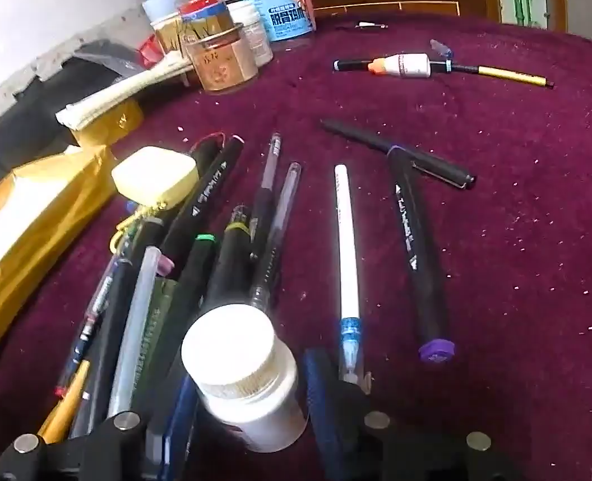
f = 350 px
(1) What is the distance between the camera and the point at (540,215)? Answer in inches.
Solution: around 6.9 inches
(2) What's the camera-distance offset of the point at (257,151) beyond the point at (134,172)? Answer in inches.
Solution: around 2.1 inches
(3) Would you say the point at (397,43) or the point at (332,353) is farther from the camera?
Solution: the point at (397,43)
(4) Say which is more distant from the camera: the point at (428,50) or the point at (295,384).
Solution: the point at (428,50)
